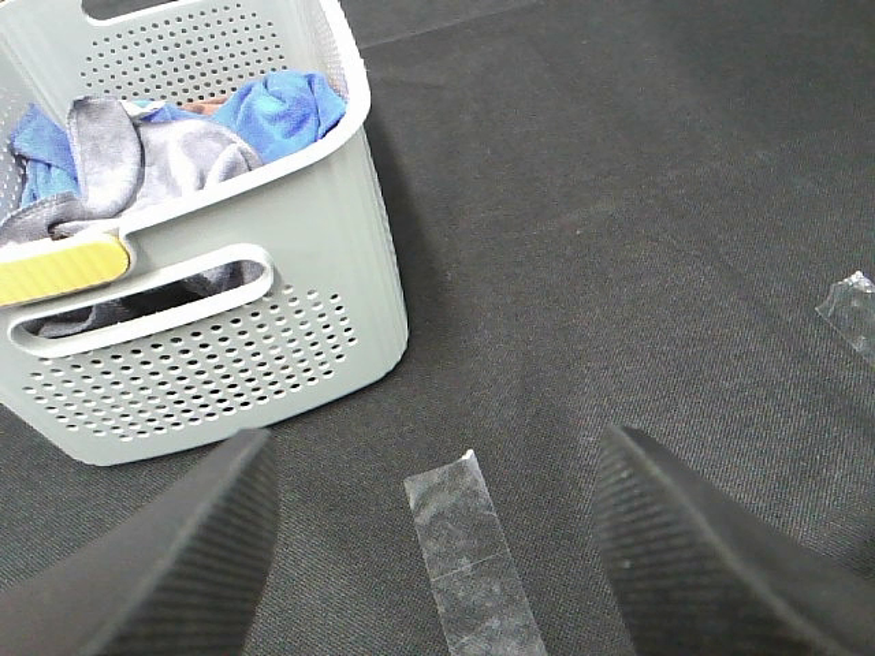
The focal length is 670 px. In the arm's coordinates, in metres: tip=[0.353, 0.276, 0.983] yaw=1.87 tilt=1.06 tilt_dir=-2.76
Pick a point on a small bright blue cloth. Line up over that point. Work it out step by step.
Small bright blue cloth: pixel (280, 111)
Where the gripper would land: below the picture
Error right in the picture ~ -0.136 m
Error up in the picture ~ 0.379 m
Picture right, in the arm's axes = (cos(yaw), sin(yaw)) = (cos(1.87), sin(1.87)) = (-0.295, 0.956)
Picture up, in the arm's axes = (-sin(yaw), cos(yaw)) = (-0.956, -0.295)
Move = error right * picture right + error up * picture up = -0.136 * (-0.295, 0.956) + 0.379 * (-0.956, -0.295) = (-0.322, -0.242) m
New position = tip + move = (0.353, 0.276) + (-0.322, -0.242) = (0.031, 0.034) m
Length of the move = sqrt((-0.322)**2 + (-0.242)**2) = 0.403 m
Lined up before moving (within 0.02 m)? 0.403 >= 0.02, so no
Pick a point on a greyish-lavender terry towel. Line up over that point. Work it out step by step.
Greyish-lavender terry towel: pixel (166, 156)
Where the gripper would land: below the picture
Error right in the picture ~ -0.215 m
Error up in the picture ~ 0.338 m
Picture right, in the arm's axes = (cos(yaw), sin(yaw)) = (cos(1.87), sin(1.87)) = (-0.295, 0.956)
Picture up, in the arm's axes = (-sin(yaw), cos(yaw)) = (-0.956, -0.295)
Move = error right * picture right + error up * picture up = -0.215 * (-0.295, 0.956) + 0.338 * (-0.956, -0.295) = (-0.260, -0.305) m
New position = tip + move = (0.353, 0.276) + (-0.260, -0.305) = (0.093, -0.029) m
Length of the move = sqrt((-0.260)**2 + (-0.305)**2) = 0.401 m
Lined up before moving (within 0.02 m)? 0.401 >= 0.02, so no
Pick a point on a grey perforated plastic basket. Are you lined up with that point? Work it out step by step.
Grey perforated plastic basket: pixel (248, 371)
Where the gripper would land: below the picture
Error right in the picture ~ -0.128 m
Error up in the picture ~ 0.158 m
Picture right, in the arm's axes = (cos(yaw), sin(yaw)) = (cos(1.87), sin(1.87)) = (-0.295, 0.956)
Picture up, in the arm's axes = (-sin(yaw), cos(yaw)) = (-0.956, -0.295)
Move = error right * picture right + error up * picture up = -0.128 * (-0.295, 0.956) + 0.158 * (-0.956, -0.295) = (-0.113, -0.169) m
New position = tip + move = (0.353, 0.276) + (-0.113, -0.169) = (0.240, 0.107) m
Length of the move = sqrt((-0.113)**2 + (-0.169)**2) = 0.203 m
Lined up (within 0.02 m)? 0.203 >= 0.02, so no
